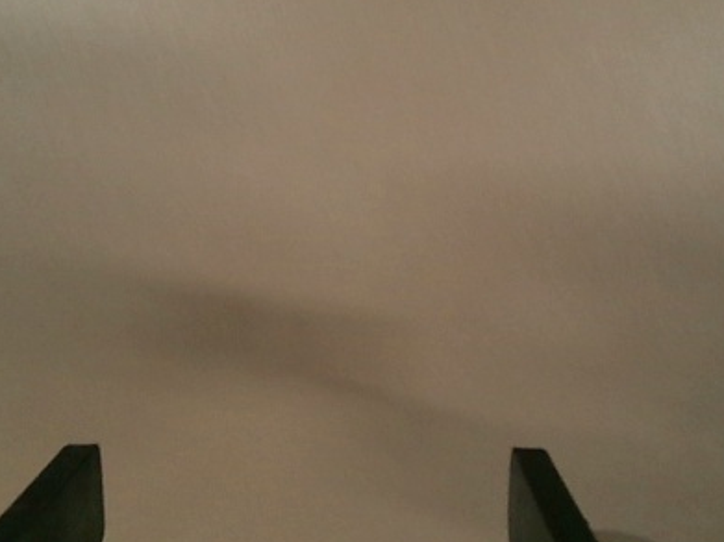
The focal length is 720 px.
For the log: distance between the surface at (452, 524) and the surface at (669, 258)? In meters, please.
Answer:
Close to 0.114 m.
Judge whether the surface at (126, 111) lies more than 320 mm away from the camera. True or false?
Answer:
False.
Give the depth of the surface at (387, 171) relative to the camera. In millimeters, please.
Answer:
Maybe 223 mm.
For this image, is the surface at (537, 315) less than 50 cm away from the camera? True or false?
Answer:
True.
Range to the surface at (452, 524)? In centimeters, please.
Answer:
Its depth is about 25.1 cm.
